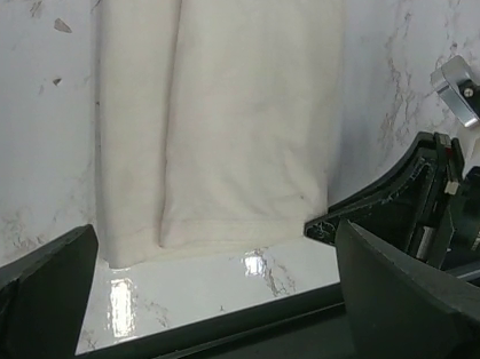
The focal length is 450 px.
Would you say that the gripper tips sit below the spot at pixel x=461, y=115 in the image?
yep
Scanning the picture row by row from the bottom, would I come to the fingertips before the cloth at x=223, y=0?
yep
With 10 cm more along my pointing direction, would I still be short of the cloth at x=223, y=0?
yep
